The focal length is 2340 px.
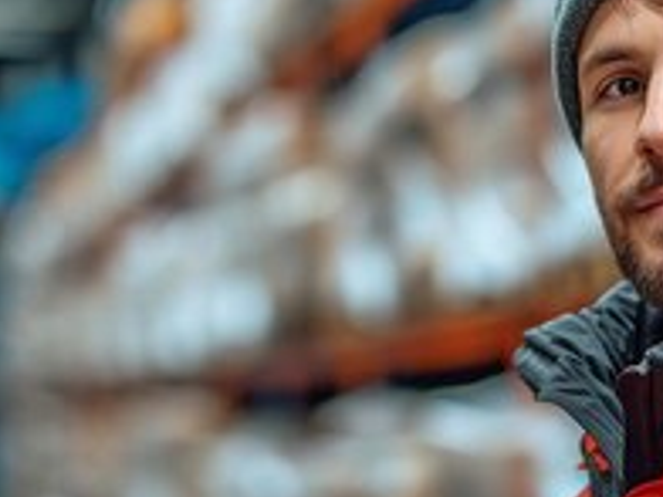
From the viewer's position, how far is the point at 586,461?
2321mm

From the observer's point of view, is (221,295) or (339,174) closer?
(339,174)

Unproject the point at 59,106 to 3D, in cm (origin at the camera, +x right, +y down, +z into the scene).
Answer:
(-183, -95, 1575)

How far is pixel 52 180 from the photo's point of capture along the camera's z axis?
13.7 m

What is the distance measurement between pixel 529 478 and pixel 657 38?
2.41 meters

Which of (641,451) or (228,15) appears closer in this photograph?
(641,451)

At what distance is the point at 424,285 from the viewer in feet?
18.2

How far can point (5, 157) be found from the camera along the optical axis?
643 inches

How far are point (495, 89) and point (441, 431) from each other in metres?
0.86

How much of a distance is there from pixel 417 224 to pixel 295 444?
176 cm

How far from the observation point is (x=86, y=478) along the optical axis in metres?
12.0

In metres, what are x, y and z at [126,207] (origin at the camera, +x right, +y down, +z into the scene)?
(-0.90, -0.18, 10.28)

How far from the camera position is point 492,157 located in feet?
15.9

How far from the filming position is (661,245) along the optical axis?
7.21 ft

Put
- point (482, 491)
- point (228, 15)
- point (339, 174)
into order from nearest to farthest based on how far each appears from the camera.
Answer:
point (482, 491)
point (339, 174)
point (228, 15)

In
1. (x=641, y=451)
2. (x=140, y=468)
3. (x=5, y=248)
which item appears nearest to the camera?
(x=641, y=451)

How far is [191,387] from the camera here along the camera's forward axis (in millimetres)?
9293

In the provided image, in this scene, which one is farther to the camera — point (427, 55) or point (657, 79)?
point (427, 55)

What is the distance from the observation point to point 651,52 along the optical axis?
2.21m

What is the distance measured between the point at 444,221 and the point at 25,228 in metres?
9.95

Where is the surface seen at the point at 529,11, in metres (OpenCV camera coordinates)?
(0.38, -0.46, 4.53)

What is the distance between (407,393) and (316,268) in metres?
0.65

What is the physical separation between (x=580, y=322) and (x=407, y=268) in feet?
10.9
